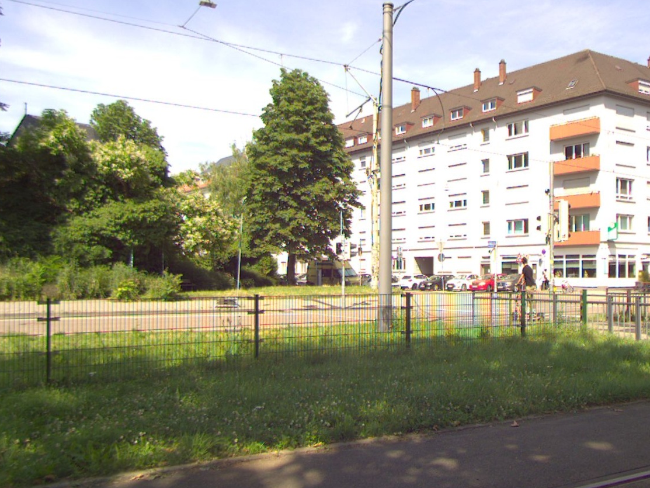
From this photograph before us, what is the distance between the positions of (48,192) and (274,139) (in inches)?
626

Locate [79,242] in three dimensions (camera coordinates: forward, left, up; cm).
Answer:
(3223, 1300, 4)

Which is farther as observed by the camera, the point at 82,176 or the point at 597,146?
the point at 597,146

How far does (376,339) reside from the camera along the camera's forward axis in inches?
421

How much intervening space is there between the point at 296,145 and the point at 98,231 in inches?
638

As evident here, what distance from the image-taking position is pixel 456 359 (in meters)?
8.10

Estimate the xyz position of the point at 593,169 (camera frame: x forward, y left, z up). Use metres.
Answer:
(44.73, -21.64, 5.78)

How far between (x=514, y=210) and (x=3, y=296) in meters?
39.5

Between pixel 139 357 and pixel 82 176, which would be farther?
pixel 82 176

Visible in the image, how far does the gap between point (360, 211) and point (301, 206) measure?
26.3 metres

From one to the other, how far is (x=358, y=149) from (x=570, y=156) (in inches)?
1102

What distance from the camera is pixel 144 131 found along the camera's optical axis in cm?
7063

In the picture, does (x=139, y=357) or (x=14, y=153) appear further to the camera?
(x=14, y=153)

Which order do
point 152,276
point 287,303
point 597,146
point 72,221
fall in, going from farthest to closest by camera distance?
point 597,146
point 72,221
point 152,276
point 287,303

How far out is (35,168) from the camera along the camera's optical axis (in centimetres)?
3623

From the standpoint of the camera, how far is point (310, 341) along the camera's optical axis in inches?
408

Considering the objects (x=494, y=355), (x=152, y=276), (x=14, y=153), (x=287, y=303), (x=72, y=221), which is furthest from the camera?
(x=14, y=153)

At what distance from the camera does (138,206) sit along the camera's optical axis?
31.0 meters

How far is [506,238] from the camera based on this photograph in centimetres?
5119

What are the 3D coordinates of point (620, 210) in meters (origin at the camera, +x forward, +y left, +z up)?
(45.48, -24.39, 2.68)

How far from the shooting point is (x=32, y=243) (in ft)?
111

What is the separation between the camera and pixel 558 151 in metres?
47.3

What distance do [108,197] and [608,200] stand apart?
36671mm
